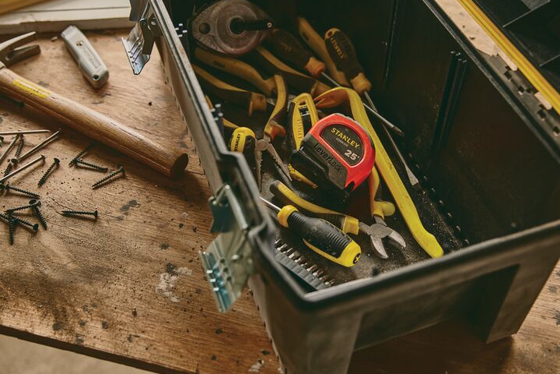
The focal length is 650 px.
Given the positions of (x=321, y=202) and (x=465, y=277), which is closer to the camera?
(x=465, y=277)

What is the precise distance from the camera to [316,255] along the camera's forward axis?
39.4 inches

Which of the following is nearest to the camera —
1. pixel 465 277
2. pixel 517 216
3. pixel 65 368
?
pixel 465 277

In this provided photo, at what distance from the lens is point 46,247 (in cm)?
101

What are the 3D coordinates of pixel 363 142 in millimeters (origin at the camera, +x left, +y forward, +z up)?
(-136, 1051, 71)

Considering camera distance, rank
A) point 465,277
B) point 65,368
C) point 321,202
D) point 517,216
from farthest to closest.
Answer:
point 65,368
point 321,202
point 517,216
point 465,277

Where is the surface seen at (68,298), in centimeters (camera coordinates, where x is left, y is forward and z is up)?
(31, 95, -16)

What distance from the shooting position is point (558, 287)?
980 mm

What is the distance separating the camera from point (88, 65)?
125 centimetres

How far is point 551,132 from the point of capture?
2.63ft

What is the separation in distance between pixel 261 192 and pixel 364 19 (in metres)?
0.39

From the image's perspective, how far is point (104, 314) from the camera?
0.93 meters

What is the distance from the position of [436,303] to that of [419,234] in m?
0.22

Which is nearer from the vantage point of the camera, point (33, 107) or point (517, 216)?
point (517, 216)

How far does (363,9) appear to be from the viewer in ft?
3.96

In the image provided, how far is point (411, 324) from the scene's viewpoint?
0.84 metres

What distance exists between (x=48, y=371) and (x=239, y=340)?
3.64ft

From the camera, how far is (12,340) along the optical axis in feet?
6.14

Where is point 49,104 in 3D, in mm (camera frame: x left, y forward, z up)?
(413, 1166, 148)

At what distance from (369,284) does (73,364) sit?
1405 mm

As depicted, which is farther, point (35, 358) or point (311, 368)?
point (35, 358)

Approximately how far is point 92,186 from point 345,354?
0.55 meters

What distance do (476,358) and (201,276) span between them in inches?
16.3
